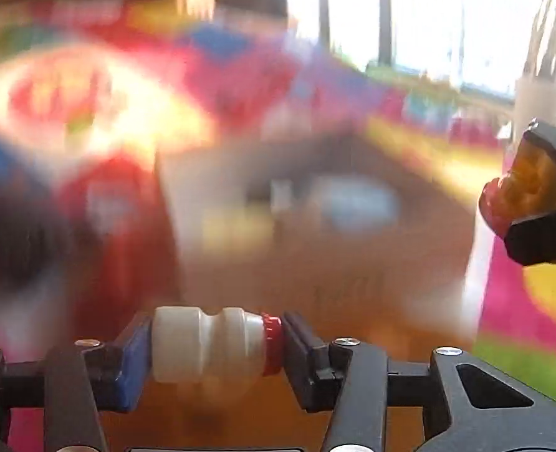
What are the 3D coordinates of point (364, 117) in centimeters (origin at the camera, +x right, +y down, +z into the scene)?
(12.6, -15.2, 64.6)

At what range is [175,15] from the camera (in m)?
0.671

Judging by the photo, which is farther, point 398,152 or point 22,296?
point 398,152

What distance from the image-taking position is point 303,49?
686mm

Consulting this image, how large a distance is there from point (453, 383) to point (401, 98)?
0.678 metres

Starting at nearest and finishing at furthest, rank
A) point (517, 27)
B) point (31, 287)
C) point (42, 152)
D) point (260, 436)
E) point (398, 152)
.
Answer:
1. point (260, 436)
2. point (31, 287)
3. point (398, 152)
4. point (42, 152)
5. point (517, 27)

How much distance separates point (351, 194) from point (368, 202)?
1.7 centimetres

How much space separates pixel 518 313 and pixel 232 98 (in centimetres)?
43.1

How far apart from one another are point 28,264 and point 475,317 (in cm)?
31.6

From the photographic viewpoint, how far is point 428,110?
686 millimetres

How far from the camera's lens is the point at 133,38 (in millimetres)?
594

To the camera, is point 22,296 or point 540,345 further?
point 22,296

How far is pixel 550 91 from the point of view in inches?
62.80

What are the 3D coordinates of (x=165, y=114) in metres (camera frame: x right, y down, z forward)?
(-0.132, -0.133, 0.532)

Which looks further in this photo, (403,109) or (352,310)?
(403,109)

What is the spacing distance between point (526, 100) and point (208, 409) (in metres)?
1.904

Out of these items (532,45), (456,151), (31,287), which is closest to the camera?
(31,287)

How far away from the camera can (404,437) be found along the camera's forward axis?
0.210m

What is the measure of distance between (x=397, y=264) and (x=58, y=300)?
0.784 feet

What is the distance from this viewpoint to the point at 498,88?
7.734 ft

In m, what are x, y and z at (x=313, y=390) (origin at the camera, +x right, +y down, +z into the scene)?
(0.009, 0.037, 0.102)

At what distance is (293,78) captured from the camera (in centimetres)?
64.3

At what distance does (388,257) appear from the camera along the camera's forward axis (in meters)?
0.288
